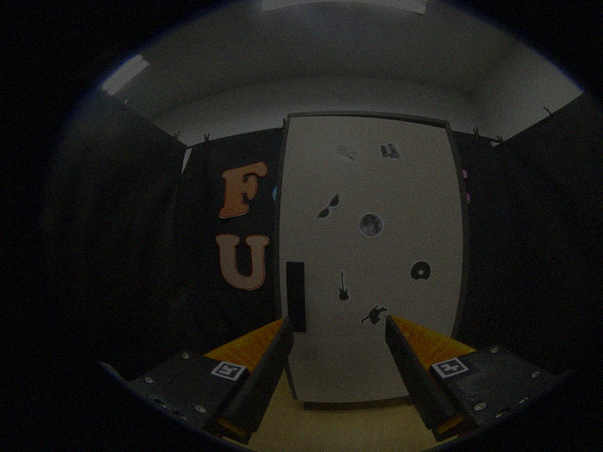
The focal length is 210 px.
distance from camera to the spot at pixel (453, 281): 12 inches
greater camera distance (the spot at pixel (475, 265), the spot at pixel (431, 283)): The spot at pixel (475, 265)
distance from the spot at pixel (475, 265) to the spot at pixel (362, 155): 37 inches
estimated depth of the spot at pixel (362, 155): 15 inches
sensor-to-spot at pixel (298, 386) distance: 13 inches
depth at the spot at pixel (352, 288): 14 inches
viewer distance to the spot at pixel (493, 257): 29 inches
